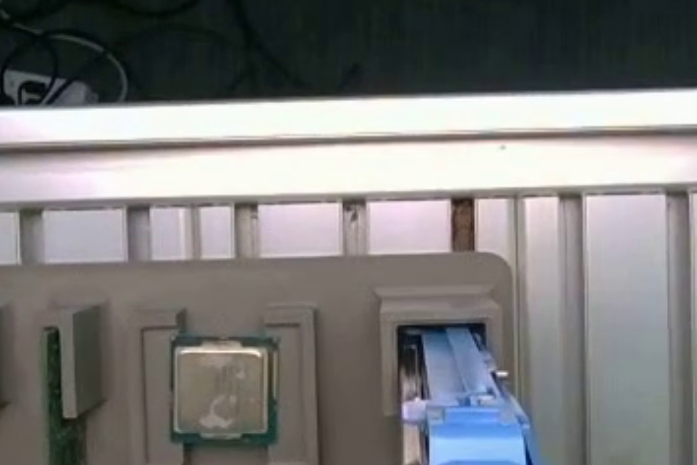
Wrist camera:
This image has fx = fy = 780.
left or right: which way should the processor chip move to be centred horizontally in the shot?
Right
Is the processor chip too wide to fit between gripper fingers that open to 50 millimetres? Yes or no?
No
